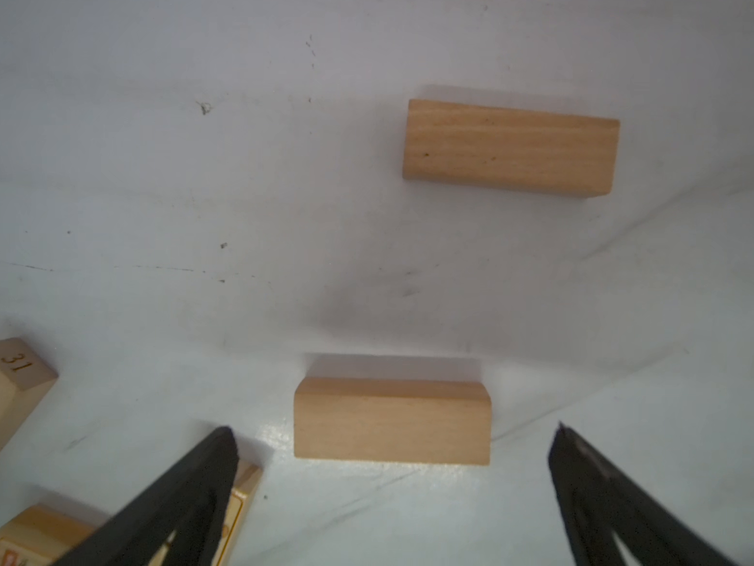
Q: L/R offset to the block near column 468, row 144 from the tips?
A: right: 0.029 m
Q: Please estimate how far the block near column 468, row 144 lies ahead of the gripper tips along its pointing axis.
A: 0.058 m
